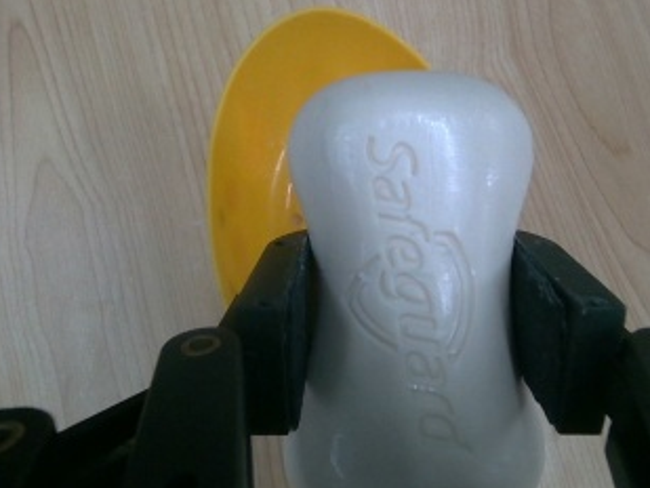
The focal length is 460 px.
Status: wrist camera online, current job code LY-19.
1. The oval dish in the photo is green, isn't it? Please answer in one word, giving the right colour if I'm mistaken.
Yellow
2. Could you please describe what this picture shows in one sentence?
A black gripper holds a white Safeguard soap bar above a yellow oval dish on a light wood-grain surface.
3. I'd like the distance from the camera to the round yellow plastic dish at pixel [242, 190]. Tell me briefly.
I'd estimate 5.4 inches.
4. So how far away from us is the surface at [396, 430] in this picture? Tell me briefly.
2.6 inches.
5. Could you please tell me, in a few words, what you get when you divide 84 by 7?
12
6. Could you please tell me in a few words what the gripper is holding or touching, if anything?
A white bar of soap
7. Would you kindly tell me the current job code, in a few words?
LY-19
